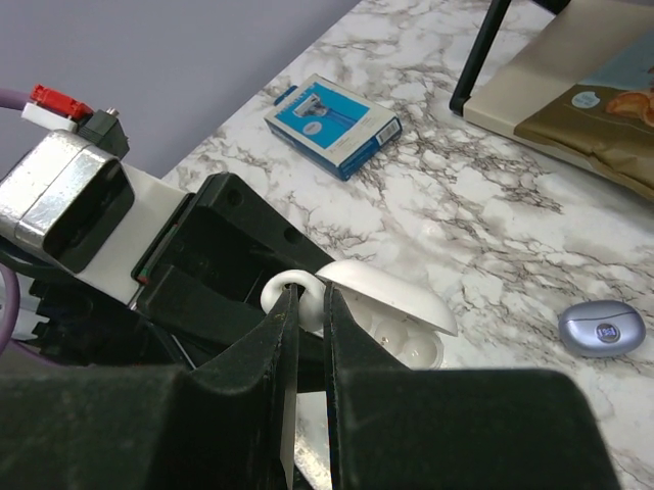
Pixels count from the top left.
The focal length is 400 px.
does point (534, 35) exceed 20 centimeters in distance from the camera
Yes.

How far from the camera would you say point (584, 222) is?
Point (584, 222) sits about 41.2 centimeters away.

How far is point (585, 282) from where the picture was taken?
I'd estimate 38.2 centimeters.

What's the distance between point (585, 282) and point (232, 100)?
Best guess: 62.9 centimeters.

